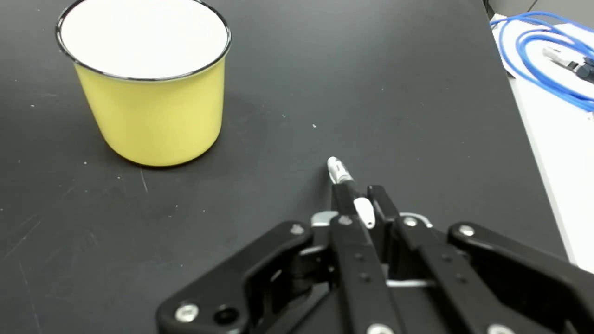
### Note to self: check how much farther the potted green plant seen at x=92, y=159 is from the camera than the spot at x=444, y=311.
I can't spot any potted green plant.

